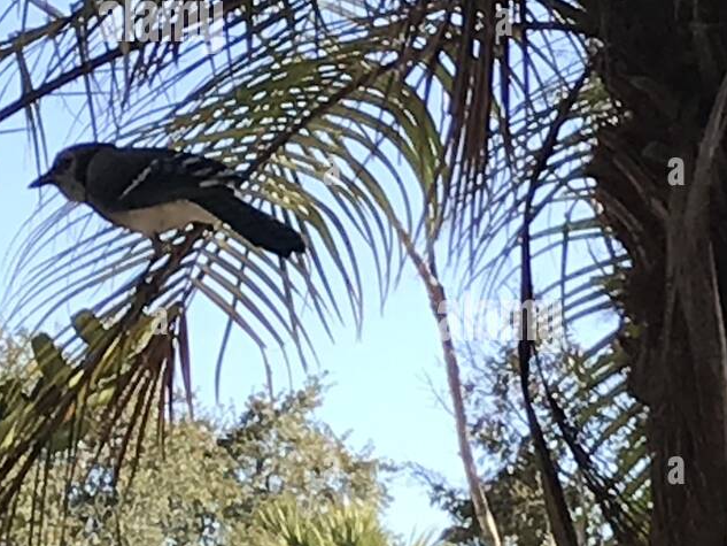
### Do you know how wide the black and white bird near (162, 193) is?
About 0.08 meters.

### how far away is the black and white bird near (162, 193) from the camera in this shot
About 2.17 meters.

